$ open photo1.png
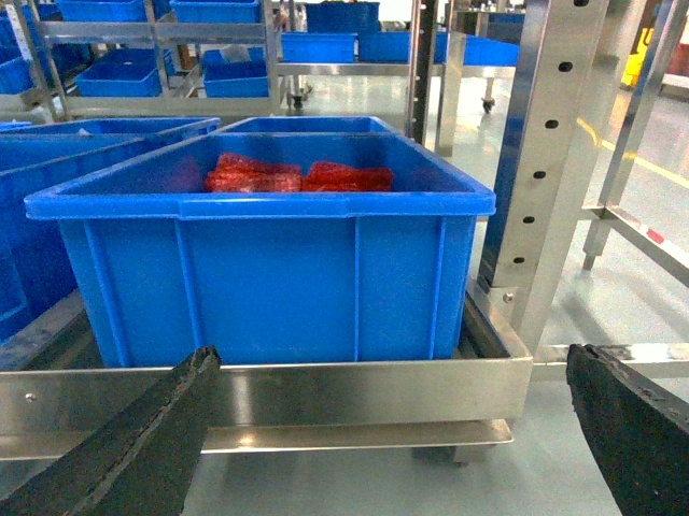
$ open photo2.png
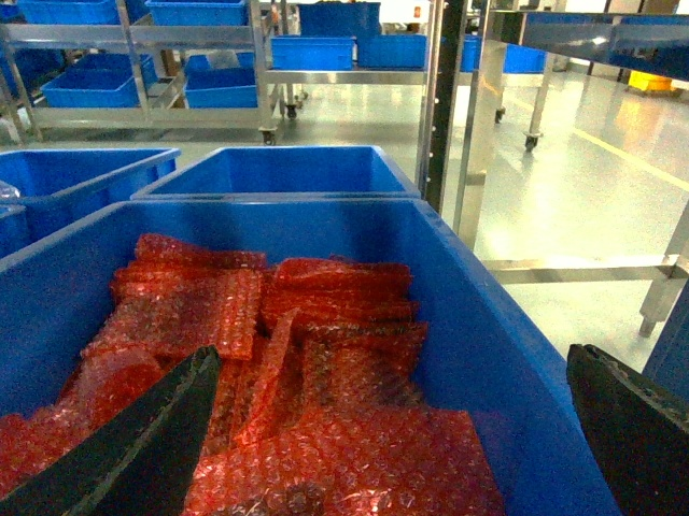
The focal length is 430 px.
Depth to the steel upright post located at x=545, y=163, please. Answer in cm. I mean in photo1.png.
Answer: 41.9
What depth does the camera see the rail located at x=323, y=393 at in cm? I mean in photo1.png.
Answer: 38.8
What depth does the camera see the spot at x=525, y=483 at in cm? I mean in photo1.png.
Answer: 66.8
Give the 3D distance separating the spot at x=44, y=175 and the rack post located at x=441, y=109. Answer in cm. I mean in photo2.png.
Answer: 83.2
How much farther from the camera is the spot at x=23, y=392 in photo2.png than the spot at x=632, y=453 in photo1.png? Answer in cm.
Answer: 21.4
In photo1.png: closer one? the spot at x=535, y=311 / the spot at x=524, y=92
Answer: spot at x=524, y=92
